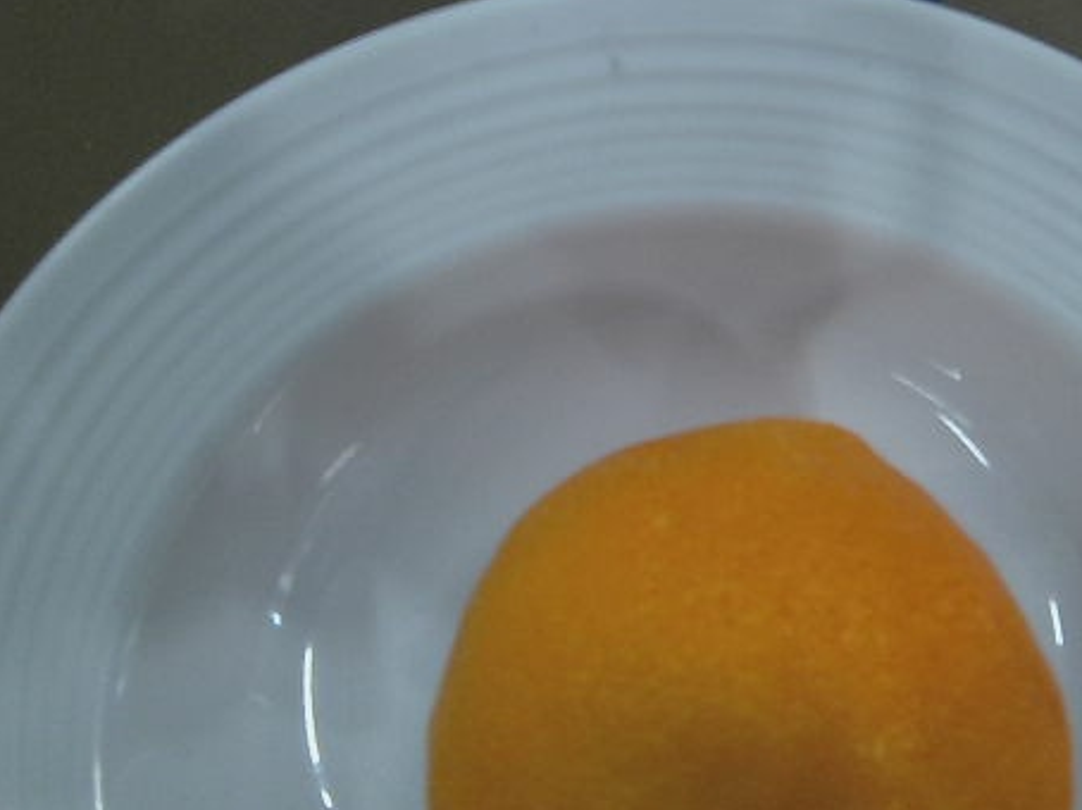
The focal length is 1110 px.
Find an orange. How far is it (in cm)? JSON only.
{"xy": [735, 627], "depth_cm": 13.5}
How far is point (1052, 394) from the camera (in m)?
0.15
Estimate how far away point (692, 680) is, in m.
0.13
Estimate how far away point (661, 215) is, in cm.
14.7
